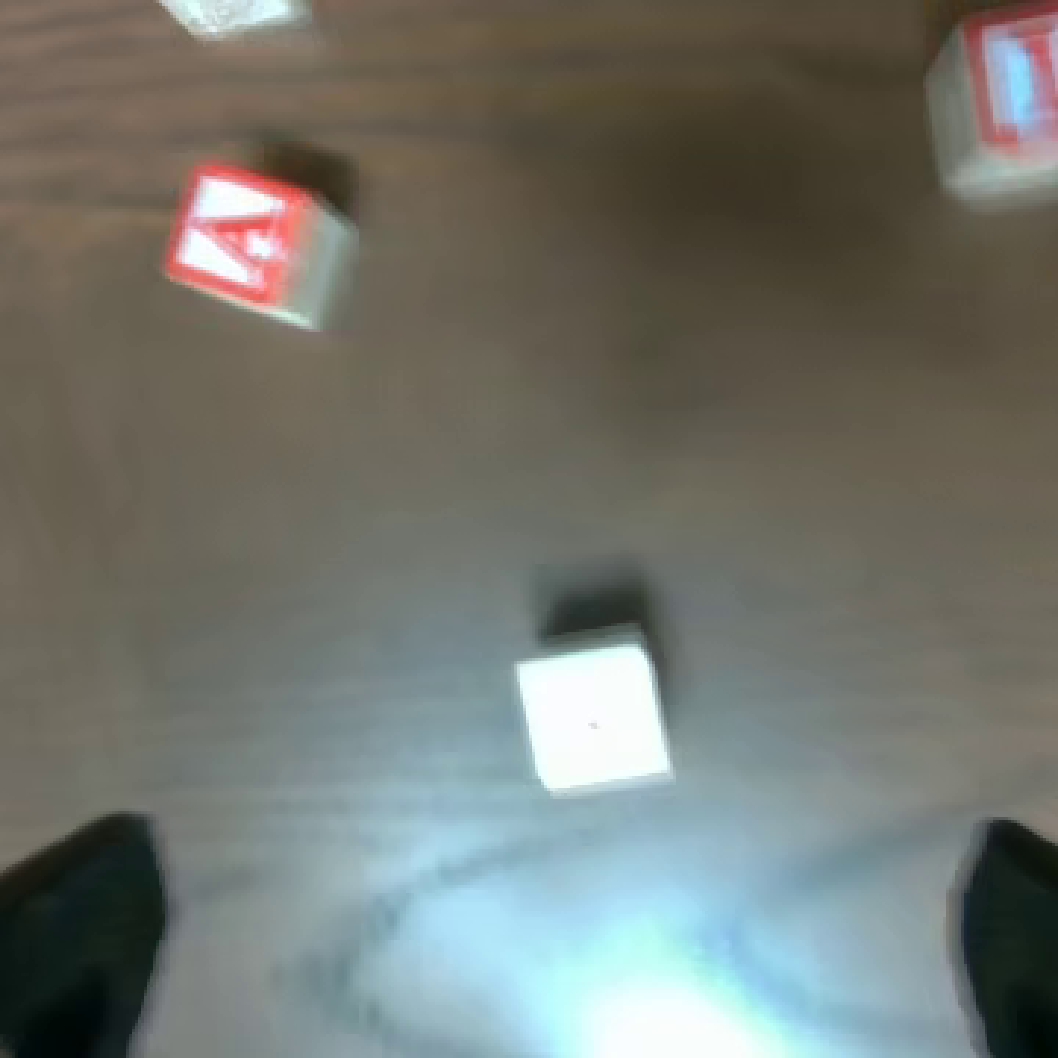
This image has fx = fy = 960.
How long is the block @ (263,245) please (mm)? Return JSON. Answer: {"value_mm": 44}
Ignore everything else; how wide is the block @ (263,245) (mm)? Return JSON. Answer: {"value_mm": 31}
Tell me the distance from the camera to the block @ (263,245). In mm, please. Return JSON. Answer: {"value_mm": 230}
